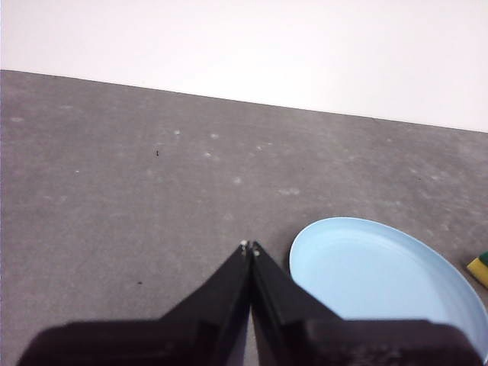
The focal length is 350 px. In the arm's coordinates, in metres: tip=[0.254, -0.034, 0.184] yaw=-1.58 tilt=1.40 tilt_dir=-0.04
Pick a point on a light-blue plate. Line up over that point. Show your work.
Light-blue plate: pixel (370, 271)
Where the gripper would land: below the picture
Error right in the picture ≈ 0.175 m
Error up in the picture ≈ 0.194 m
Picture right, in the arm's axes = (cos(yaw), sin(yaw)) = (cos(-1.58), sin(-1.58)) = (-0.009, -1.000)
Picture up, in the arm's axes = (-sin(yaw), cos(yaw)) = (1.000, -0.009)
Move = error right * picture right + error up * picture up = 0.175 * (-0.009, -1.000) + 0.194 * (1.000, -0.009) = (0.192, -0.177) m
Target = tip + move = (0.254, -0.034) + (0.192, -0.177) = (0.446, -0.211) m
Distance to move = sqrt(0.192^2 + (-0.177)^2) = 0.261 m
Lined up before the move (within 0.02 m)? 0.261 >= 0.02, so no
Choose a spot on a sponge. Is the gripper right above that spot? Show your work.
Sponge: pixel (473, 268)
Where the gripper would land: below the picture
Error right in the picture ≈ 0.316 m
Error up in the picture ≈ 0.218 m
Picture right, in the arm's axes = (cos(yaw), sin(yaw)) = (cos(-1.58), sin(-1.58)) = (-0.009, -1.000)
Picture up, in the arm's axes = (-sin(yaw), cos(yaw)) = (1.000, -0.009)
Move = error right * picture right + error up * picture up = 0.316 * (-0.009, -1.000) + 0.218 * (1.000, -0.009) = (0.215, -0.318) m
Target = tip + move = (0.254, -0.034) + (0.215, -0.318) = (0.469, -0.352) m
Distance to move = sqrt(0.215^2 + (-0.318)^2) = 0.384 m
Lined up (within 0.02 m)? 0.384 >= 0.02, so no
